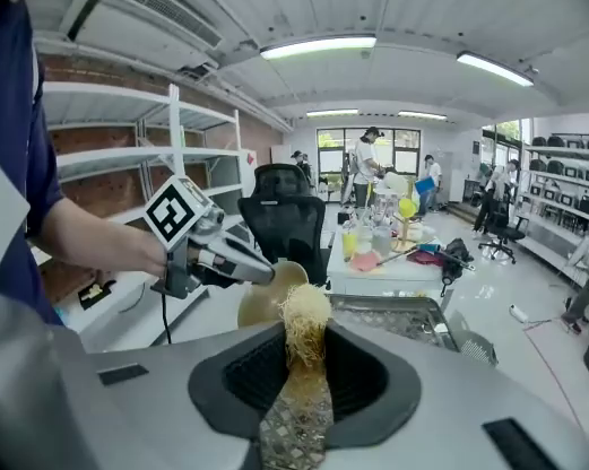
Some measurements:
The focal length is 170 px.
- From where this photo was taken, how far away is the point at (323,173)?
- Its depth is about 494.8 cm.
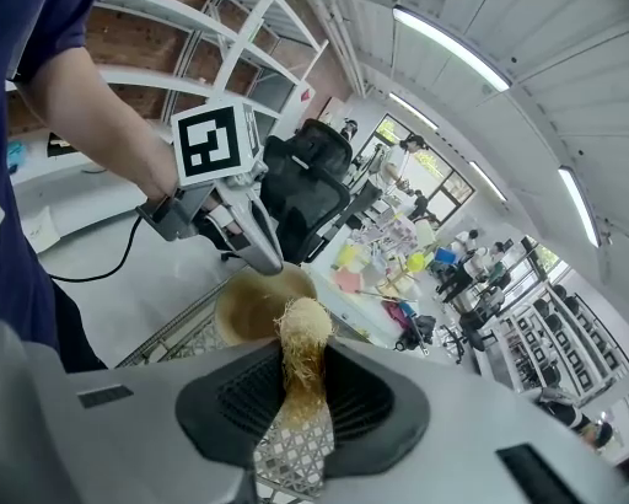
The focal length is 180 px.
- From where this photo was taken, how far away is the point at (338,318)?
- Its depth is about 70.6 cm.
